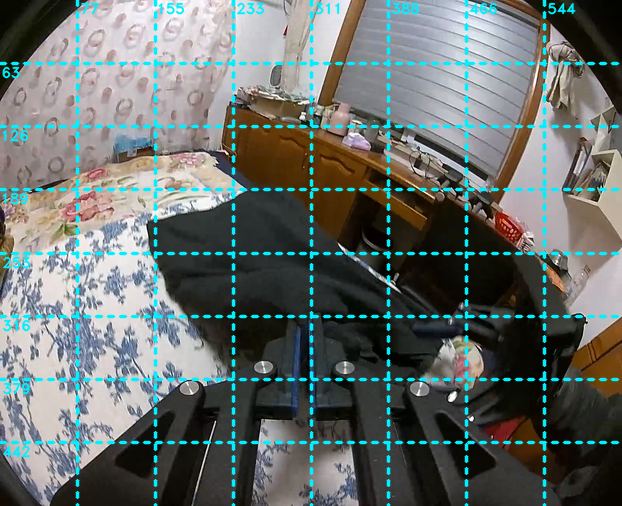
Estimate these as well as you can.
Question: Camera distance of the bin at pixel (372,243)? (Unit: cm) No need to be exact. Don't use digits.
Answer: One hundred fifty-three centimetres

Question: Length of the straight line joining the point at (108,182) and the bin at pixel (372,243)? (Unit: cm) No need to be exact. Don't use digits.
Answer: One hundred fifty-seven centimetres

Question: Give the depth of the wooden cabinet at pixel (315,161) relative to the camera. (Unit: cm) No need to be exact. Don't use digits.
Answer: One hundred thirty-seven centimetres

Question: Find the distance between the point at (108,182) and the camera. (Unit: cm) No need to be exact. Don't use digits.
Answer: Eighty-two centimetres

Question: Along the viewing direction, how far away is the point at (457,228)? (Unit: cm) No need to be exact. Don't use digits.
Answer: Seventy centimetres

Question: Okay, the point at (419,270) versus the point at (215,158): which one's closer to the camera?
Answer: The point at (419,270)

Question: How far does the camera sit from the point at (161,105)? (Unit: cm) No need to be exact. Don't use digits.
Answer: One hundred thirty-one centimetres

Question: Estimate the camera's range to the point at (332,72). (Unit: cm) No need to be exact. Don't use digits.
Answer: One hundred forty-three centimetres

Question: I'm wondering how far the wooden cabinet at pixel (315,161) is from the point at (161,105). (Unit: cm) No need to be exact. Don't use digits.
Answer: One hundred thirty-one centimetres

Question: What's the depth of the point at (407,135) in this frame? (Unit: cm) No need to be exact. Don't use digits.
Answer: One hundred thirty-six centimetres

